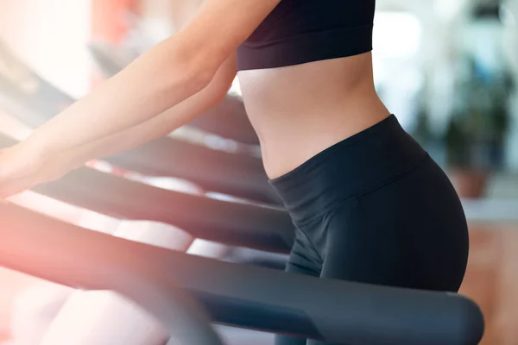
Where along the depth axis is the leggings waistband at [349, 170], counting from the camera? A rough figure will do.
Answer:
Looks like 178 centimetres.
